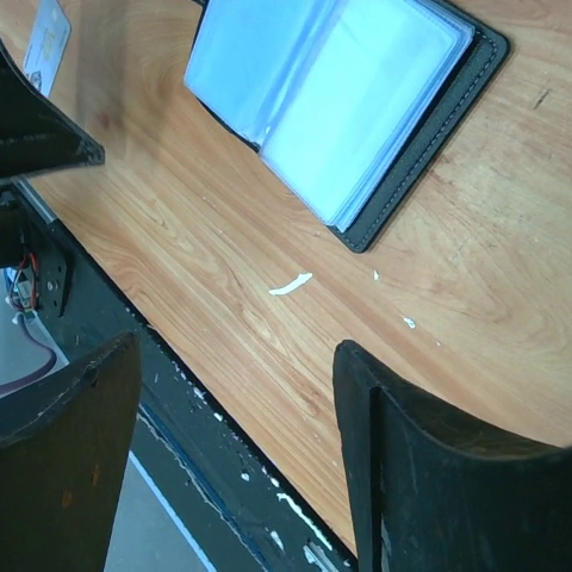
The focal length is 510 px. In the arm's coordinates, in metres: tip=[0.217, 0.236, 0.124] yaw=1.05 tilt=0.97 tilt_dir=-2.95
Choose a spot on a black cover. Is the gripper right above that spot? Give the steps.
Black cover: at (486, 53)
Spot straight below the gripper: (415, 286)
Offset right in the picture ≈ 0.026 m
Offset up in the picture ≈ 0.092 m
Picture right, in the arm's axes = (cos(yaw), sin(yaw)) = (cos(1.05), sin(1.05)) = (0.498, 0.867)
Picture up, in the arm's axes = (-sin(yaw), cos(yaw)) = (-0.867, 0.498)
Move = offset right * picture right + offset up * picture up = 0.026 * (0.498, 0.867) + 0.092 * (-0.867, 0.498) = (-0.067, 0.068) m
Goal = tip + move = (0.217, 0.236) + (-0.067, 0.068) = (0.150, 0.304) m
Distance to move = sqrt((-0.067)^2 + 0.068^2) = 0.095 m
Lined up (within 0.02 m)? 0.095 >= 0.02, so no
